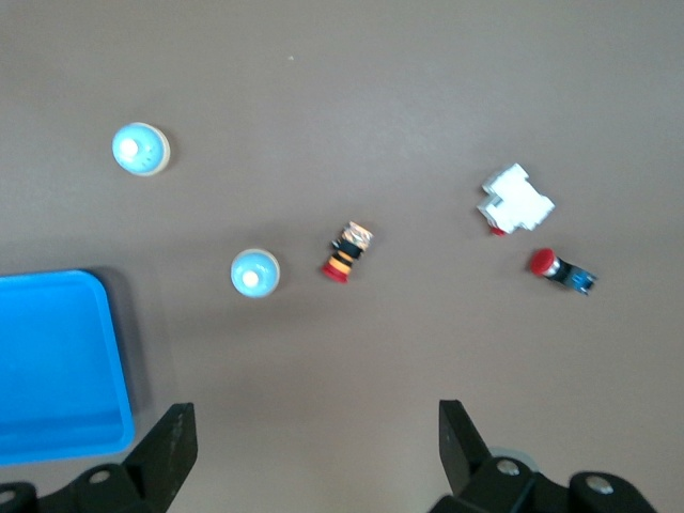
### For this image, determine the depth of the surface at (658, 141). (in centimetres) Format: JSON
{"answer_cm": 54.0}

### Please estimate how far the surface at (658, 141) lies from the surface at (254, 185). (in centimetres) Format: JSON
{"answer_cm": 53.5}

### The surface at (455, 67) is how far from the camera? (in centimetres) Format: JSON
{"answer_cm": 51.8}

